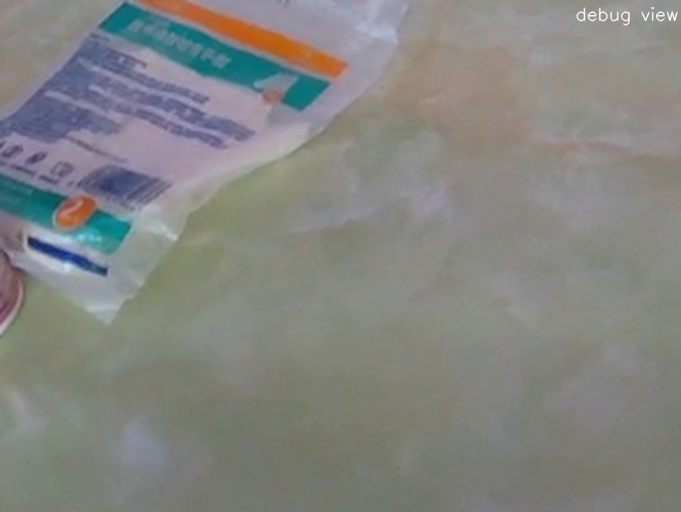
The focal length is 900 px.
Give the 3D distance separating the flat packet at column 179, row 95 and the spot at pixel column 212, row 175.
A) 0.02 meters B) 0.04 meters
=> B
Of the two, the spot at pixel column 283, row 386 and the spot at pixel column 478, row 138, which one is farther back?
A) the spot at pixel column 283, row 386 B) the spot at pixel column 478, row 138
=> B
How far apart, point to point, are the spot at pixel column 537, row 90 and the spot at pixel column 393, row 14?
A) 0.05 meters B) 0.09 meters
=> A
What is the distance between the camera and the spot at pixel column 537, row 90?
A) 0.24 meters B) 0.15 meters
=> A
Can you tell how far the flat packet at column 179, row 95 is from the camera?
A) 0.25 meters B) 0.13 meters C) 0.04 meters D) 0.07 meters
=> A
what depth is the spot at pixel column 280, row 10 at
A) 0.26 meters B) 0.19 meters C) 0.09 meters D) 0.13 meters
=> A
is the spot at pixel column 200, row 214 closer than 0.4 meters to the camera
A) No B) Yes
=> B
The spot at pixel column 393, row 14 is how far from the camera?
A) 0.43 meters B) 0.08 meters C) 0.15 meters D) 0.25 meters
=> D
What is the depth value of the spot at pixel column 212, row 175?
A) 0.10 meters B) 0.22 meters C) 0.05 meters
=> B
